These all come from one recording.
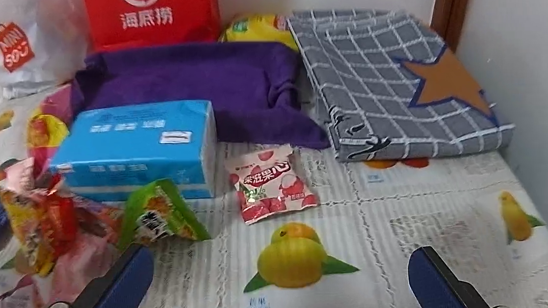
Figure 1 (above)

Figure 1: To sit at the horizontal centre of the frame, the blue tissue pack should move right.
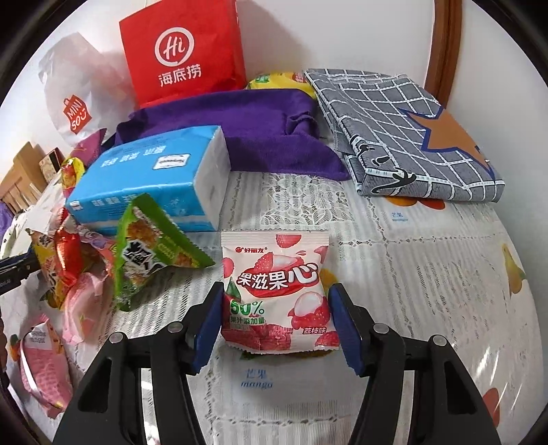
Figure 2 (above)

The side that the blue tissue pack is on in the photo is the left.
